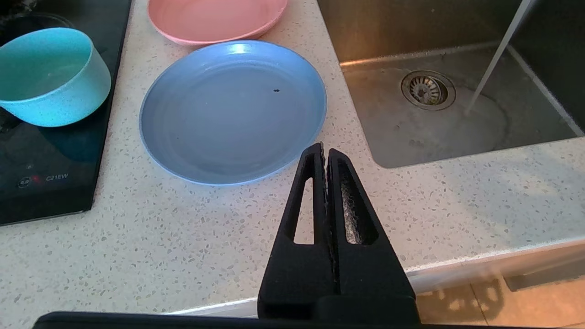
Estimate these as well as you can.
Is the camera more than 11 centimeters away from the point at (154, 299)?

yes

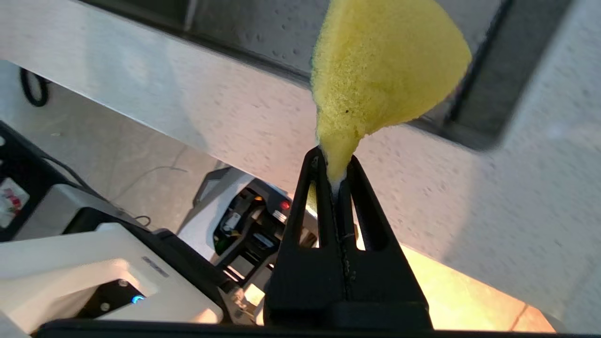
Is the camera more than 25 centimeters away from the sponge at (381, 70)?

no

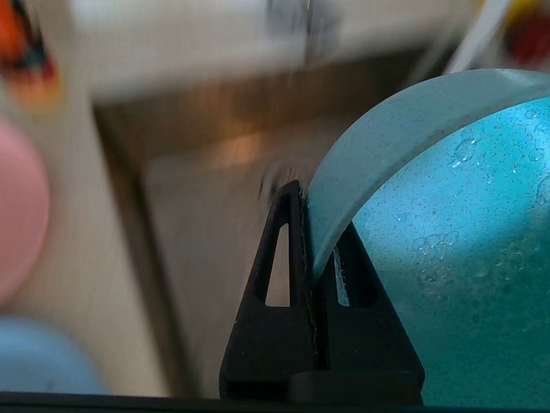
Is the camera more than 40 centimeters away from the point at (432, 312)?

no

